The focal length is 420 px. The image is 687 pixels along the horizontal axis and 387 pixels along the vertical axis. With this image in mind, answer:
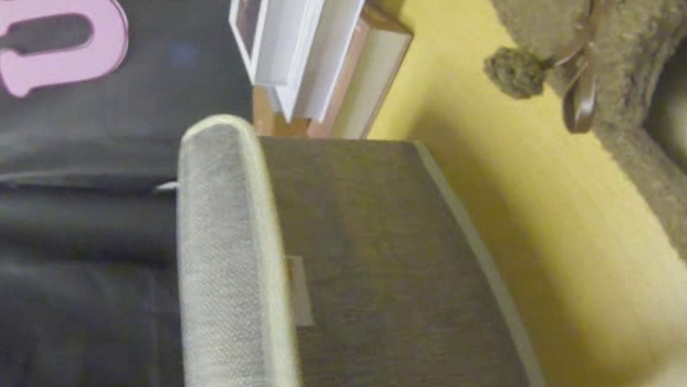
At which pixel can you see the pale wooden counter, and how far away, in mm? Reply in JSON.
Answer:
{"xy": [589, 302], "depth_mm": 195}

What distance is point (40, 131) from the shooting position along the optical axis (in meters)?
0.85

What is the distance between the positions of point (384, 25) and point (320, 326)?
28.4 cm

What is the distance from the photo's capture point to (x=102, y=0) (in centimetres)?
65.6

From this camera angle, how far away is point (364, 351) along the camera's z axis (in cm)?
17.5

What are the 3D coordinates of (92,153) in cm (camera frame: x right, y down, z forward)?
(-63.5, -14.5, 96.2)

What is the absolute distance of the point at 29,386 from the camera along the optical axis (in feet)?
1.88

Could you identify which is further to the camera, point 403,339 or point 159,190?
point 159,190

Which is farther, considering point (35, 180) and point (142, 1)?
point (35, 180)

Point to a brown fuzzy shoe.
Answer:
(666, 172)

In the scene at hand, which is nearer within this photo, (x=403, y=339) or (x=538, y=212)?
(x=403, y=339)

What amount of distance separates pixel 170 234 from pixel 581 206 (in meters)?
0.94

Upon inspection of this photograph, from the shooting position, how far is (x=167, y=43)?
2.582 ft

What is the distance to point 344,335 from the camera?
0.584ft

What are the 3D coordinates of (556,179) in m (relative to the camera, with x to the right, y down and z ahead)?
(0.124, -0.015, 0.224)

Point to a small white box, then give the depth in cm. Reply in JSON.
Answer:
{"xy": [309, 36], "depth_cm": 35.1}

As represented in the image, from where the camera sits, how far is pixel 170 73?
2.778ft

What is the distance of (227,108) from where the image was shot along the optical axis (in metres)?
0.96

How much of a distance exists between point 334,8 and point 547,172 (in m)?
0.22

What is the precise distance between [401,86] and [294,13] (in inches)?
4.81

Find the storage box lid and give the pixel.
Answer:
(233, 302)
